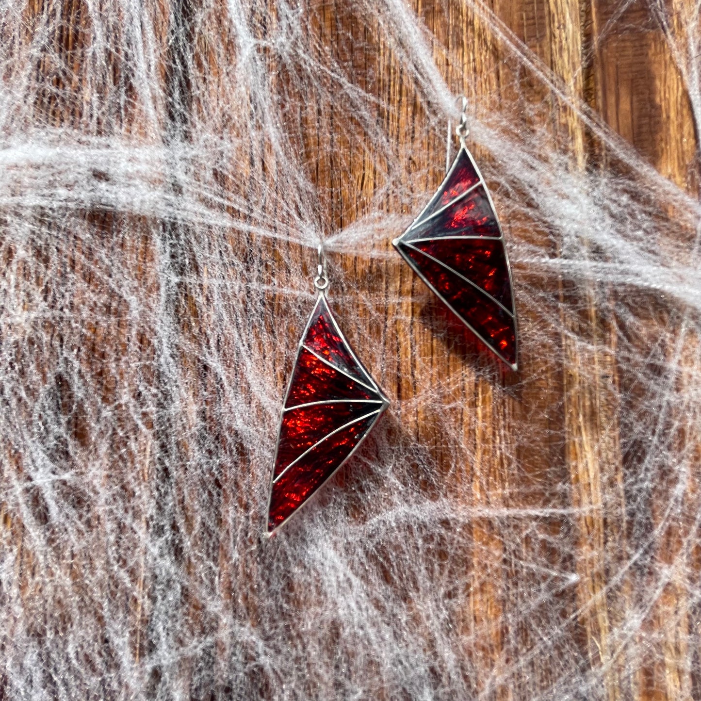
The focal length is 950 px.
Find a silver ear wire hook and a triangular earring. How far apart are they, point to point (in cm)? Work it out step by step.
Silver ear wire hook: pixel (458, 132), depth ≈ 20.5 cm
Triangular earring: pixel (319, 412), depth ≈ 19.6 cm
Difference in the image plane ≈ 6.7 cm
Depth difference = 20.5 - 19.6 = 0.9 cm
Total distance = √(difference in the image plane² + depth difference²) = √(6.7² + 0.9²) = 6.8 cm
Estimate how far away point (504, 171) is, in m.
0.204
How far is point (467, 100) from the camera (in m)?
0.206
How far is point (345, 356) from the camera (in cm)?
19.7
